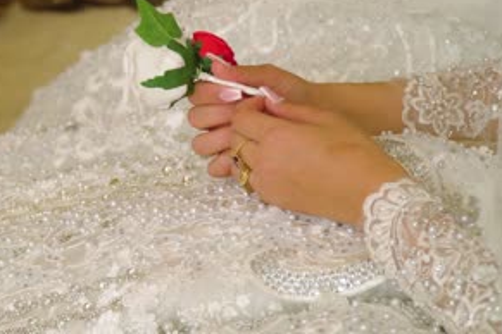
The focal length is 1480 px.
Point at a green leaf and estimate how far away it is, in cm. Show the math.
Position in the image: (171, 78)
Opposite edges: (144, 85), (194, 73)
Apparent size = sqrt((194 - 144)**2 + (85 - 73)**2) = 51 px
Physical size ~ 4.7 cm
Distance = focal length * physical size / apparent size = 1480 * 4.7 / 51 = 136.4 cm
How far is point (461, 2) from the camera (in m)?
1.63
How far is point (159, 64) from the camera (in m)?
1.36
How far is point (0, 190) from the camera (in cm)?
153.0
